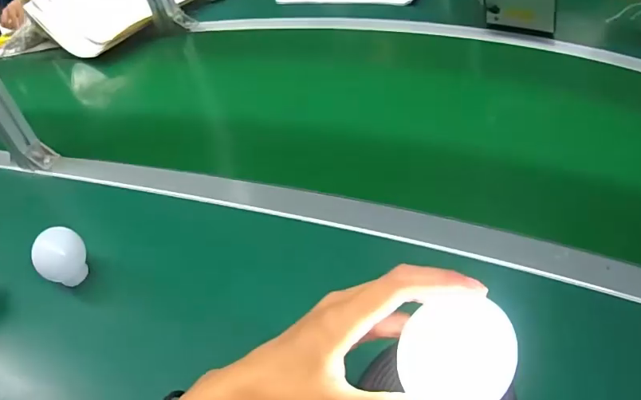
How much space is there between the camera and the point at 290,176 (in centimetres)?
131.0

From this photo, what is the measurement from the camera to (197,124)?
1.189 metres

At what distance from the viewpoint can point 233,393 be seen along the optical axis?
0.777ft

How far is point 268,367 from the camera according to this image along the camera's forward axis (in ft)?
0.779

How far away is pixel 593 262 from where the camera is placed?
1.398 ft

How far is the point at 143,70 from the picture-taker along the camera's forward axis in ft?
3.617
